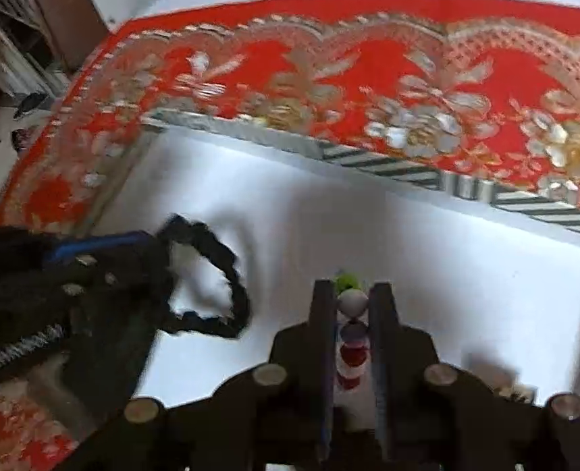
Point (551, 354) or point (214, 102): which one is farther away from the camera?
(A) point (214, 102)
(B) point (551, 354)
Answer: (A)
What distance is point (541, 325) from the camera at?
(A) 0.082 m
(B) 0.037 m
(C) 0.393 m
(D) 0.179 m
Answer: (D)
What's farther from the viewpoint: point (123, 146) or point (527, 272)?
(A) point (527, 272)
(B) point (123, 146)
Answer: (B)
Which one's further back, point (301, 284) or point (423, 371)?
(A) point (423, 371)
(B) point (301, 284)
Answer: (B)
